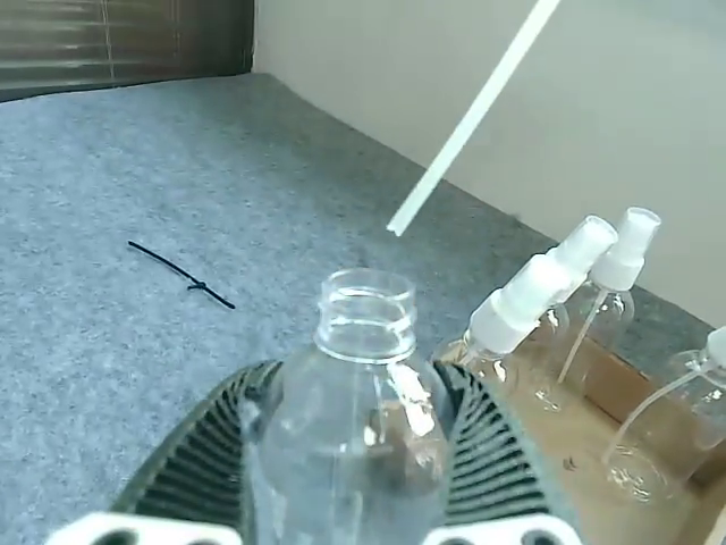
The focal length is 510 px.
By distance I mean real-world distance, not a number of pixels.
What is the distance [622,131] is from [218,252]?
1.144 feet

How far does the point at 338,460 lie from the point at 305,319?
0.271 metres

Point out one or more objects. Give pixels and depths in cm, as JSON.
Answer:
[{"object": "bottle", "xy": [363, 409], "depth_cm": 9.7}]

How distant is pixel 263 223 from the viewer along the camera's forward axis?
0.448 metres

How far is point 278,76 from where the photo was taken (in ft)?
2.335

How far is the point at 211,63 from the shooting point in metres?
0.704

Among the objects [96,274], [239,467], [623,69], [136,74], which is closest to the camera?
[239,467]

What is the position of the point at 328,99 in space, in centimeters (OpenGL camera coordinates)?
(-6.2, 22.3, -65.9)

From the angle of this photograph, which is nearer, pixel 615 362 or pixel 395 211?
pixel 615 362

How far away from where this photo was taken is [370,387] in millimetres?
98

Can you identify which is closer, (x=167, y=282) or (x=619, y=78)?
(x=167, y=282)

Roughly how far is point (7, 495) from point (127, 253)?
191 millimetres

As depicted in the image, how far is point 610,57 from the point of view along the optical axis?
1.370ft

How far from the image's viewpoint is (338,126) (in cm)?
63.9

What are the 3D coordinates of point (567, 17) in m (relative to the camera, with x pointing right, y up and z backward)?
(0.160, 0.213, -0.429)

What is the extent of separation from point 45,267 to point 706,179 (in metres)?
0.497

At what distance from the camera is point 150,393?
294mm

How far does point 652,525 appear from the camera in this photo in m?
0.279
